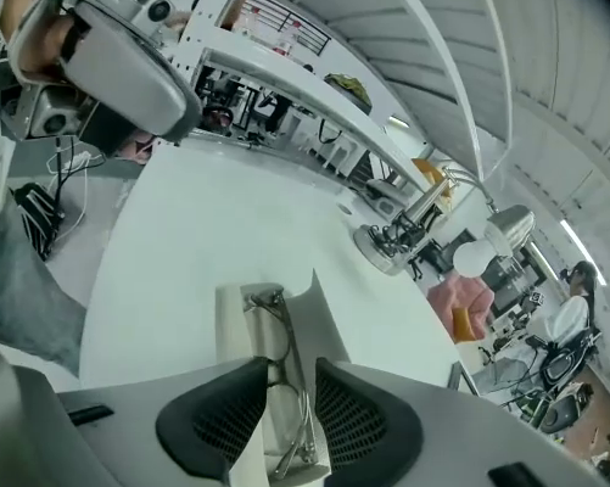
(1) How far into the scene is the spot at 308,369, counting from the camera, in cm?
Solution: It's roughly 13 centimetres from the lens.
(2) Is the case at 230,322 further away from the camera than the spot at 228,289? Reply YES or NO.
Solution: NO.
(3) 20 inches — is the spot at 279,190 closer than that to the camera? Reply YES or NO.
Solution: YES.
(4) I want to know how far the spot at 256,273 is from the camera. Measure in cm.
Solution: 21 centimetres from the camera.
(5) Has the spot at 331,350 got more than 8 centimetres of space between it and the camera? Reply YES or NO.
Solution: YES.
